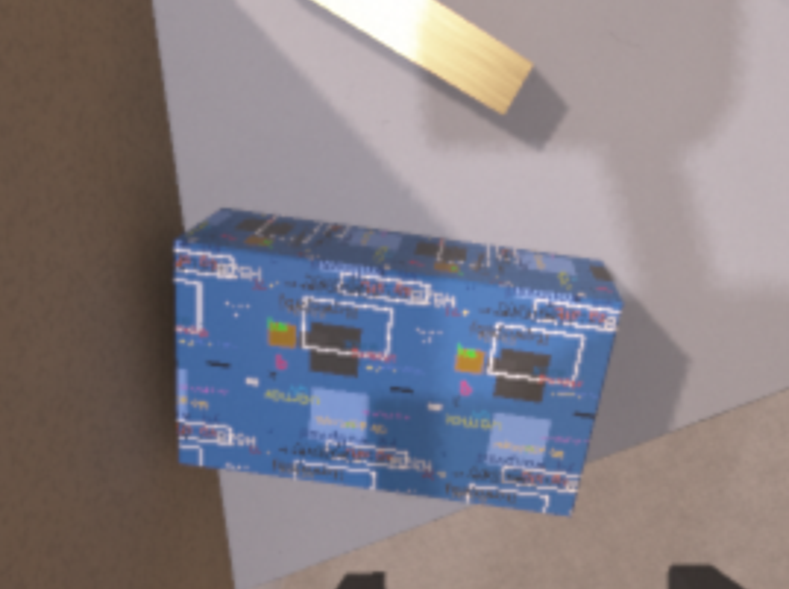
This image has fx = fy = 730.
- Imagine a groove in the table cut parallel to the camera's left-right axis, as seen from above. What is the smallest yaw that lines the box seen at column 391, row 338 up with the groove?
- about 6 deg
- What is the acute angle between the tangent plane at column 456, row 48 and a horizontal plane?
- about 0 deg
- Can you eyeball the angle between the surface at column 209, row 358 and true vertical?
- about 90 deg
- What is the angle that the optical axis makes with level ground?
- about 69 deg
